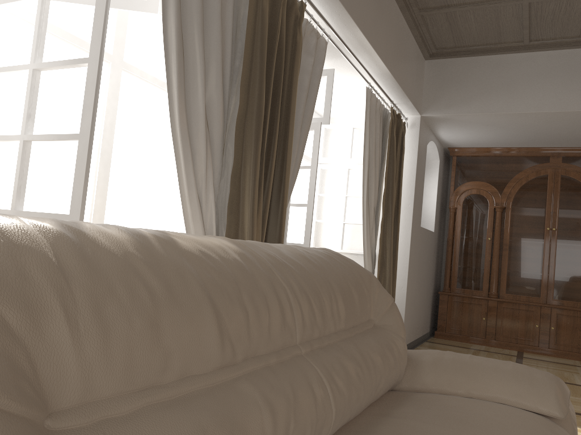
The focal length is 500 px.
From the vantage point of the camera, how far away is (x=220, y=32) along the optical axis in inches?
82.1

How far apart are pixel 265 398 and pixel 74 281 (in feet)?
1.30

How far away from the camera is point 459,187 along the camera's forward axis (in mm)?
6062

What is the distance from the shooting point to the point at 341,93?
14.7ft

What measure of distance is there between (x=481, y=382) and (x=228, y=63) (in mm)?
1589

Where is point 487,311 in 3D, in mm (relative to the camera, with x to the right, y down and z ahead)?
(2250, 1081, 5759)

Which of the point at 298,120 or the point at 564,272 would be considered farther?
the point at 564,272

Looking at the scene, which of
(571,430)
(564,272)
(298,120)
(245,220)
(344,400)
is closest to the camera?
(344,400)

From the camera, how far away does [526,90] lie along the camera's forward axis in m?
4.51

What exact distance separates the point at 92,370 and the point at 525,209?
5.90 m

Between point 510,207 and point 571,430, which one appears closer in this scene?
point 571,430

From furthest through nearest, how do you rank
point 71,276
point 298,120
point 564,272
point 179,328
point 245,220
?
point 564,272, point 298,120, point 245,220, point 179,328, point 71,276

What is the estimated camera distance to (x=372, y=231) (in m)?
4.26

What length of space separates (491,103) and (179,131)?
361 cm

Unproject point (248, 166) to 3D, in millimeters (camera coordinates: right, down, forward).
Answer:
(-183, -220, 2182)

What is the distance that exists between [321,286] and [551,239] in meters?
5.09

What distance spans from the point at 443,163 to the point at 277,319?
5620 millimetres

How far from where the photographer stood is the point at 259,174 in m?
2.28

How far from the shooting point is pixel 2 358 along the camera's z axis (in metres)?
0.51

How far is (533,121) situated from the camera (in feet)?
15.6

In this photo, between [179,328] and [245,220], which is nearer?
[179,328]

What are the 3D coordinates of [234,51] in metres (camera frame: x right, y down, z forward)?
(-0.25, -0.73, 2.21)

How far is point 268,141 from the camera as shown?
2461 millimetres
